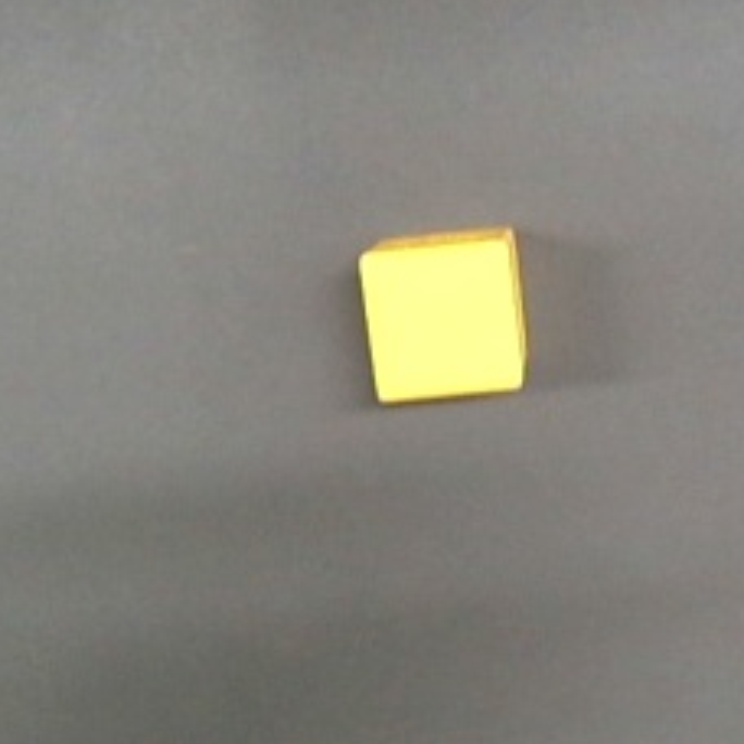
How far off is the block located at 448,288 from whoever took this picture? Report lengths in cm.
Looks like 42.2 centimetres.

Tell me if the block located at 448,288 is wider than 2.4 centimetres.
Yes.

